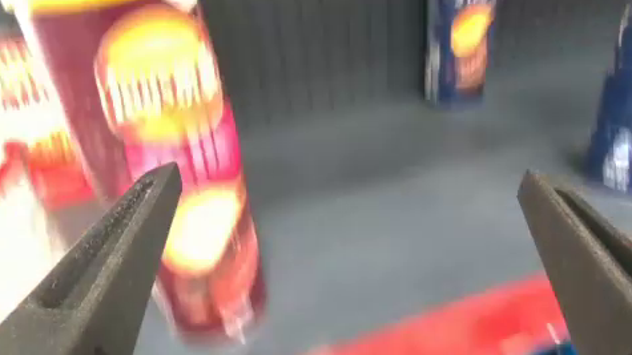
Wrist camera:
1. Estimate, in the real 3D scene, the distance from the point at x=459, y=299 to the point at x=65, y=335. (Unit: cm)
Estimated: 23.6 cm.
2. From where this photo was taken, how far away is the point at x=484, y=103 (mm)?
484 mm from the camera.
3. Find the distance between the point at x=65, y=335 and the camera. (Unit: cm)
I'd say 7.0 cm.
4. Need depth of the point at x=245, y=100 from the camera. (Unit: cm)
46.4 cm or so.
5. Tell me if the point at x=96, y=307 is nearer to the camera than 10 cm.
yes
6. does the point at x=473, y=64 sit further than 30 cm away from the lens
yes
